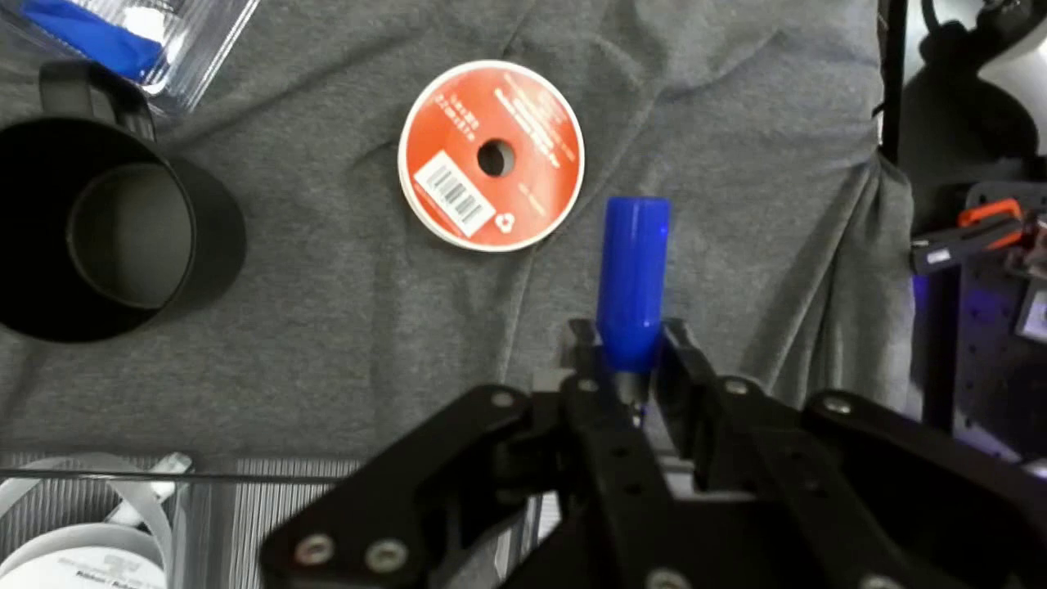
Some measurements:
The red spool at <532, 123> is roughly 0.101 m across.
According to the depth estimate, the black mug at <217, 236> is 0.264 m from the camera.
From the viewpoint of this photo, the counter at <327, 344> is 0.333 m away.
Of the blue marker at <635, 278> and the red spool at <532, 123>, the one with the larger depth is the red spool.
